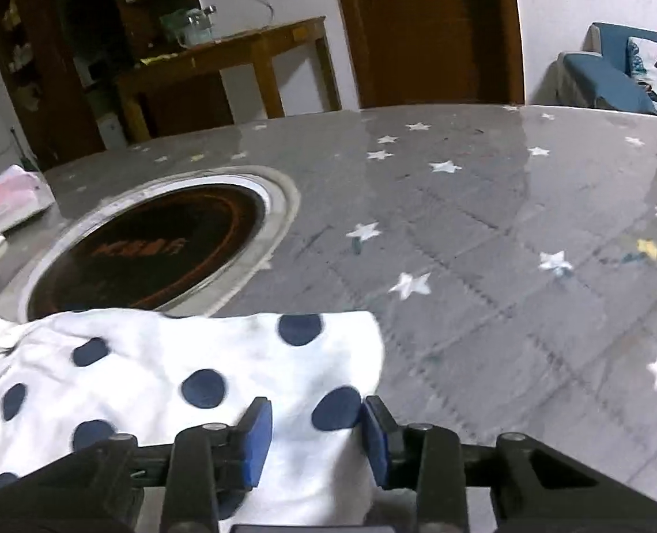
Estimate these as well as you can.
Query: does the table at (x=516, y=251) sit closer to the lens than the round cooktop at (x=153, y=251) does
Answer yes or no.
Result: Yes
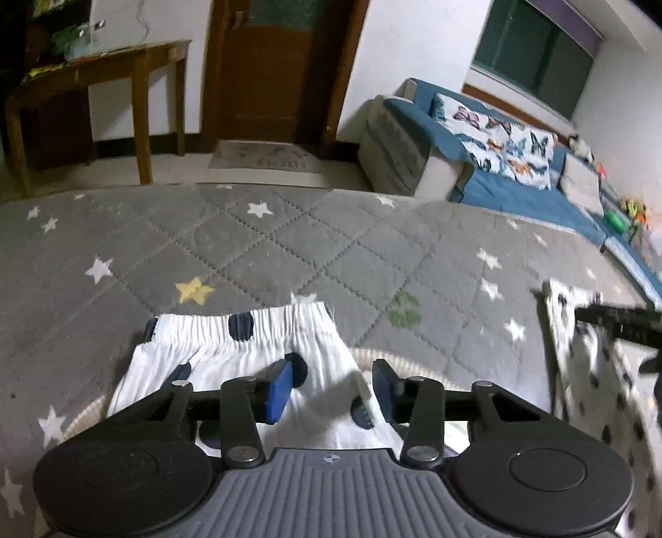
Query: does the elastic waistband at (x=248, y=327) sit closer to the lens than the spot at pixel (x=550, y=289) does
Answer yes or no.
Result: Yes
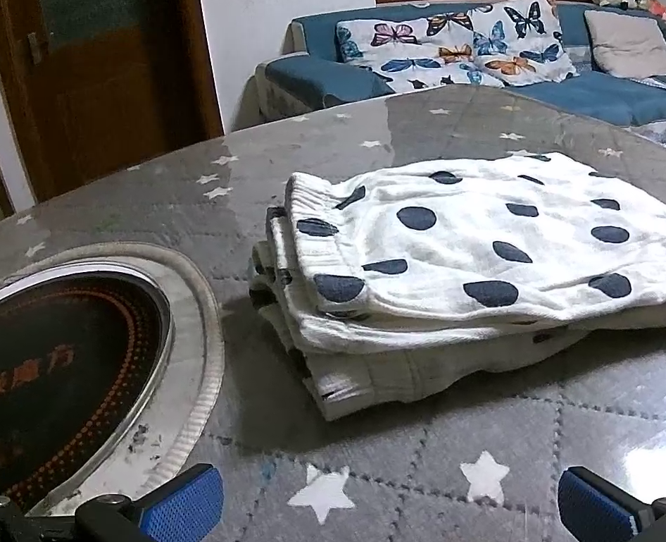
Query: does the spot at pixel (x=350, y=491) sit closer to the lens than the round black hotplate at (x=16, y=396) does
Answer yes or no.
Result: Yes
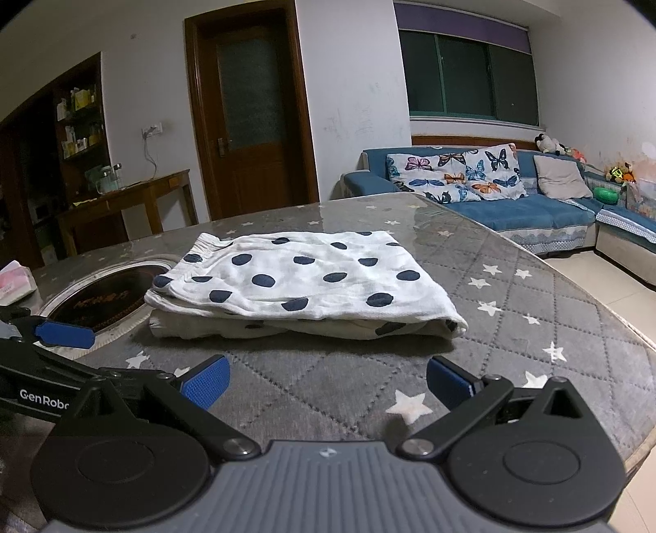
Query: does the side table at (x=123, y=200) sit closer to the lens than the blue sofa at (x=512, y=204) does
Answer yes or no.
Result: Yes
